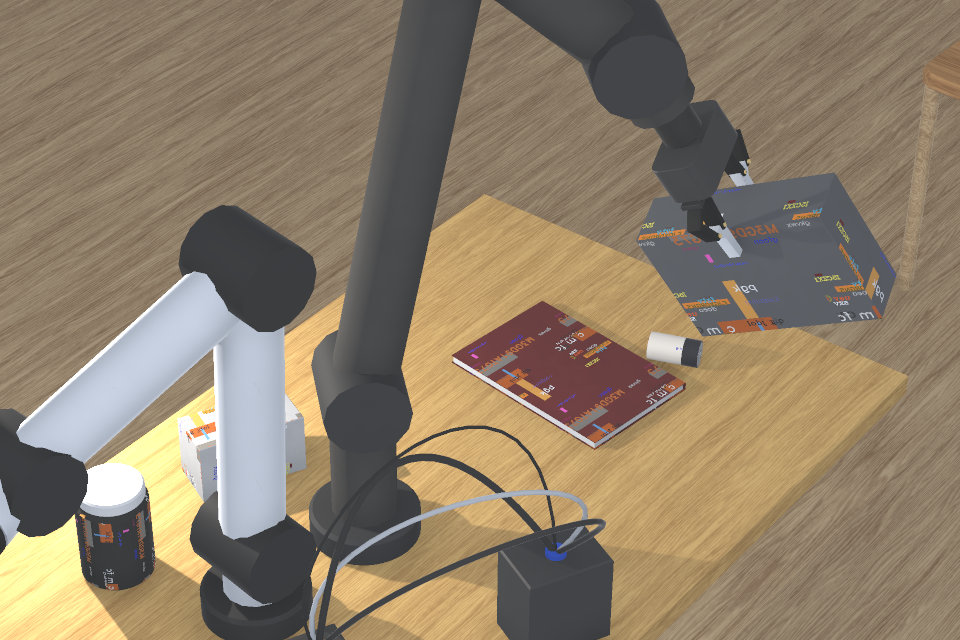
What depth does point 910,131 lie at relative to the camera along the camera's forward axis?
15.625 ft

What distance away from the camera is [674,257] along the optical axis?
7.895ft

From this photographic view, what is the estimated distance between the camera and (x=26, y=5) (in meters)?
5.160

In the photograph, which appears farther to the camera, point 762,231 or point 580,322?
point 580,322

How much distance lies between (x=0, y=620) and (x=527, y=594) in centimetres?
55.1

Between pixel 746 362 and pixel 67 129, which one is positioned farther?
pixel 67 129

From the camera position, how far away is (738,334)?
9.227 ft

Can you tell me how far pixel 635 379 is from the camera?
272.2cm

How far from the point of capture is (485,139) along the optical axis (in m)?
4.726

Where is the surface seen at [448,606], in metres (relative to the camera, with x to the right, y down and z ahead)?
(-0.033, 0.298, 2.428)

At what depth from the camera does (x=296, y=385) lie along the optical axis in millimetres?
2726

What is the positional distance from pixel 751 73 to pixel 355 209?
97.0 centimetres

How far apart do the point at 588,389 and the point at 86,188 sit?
209.5 centimetres

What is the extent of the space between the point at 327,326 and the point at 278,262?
0.689 m

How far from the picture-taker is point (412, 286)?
2.310 metres

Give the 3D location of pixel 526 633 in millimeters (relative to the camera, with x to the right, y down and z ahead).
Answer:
(46, 313, 2337)

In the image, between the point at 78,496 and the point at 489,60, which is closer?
the point at 78,496
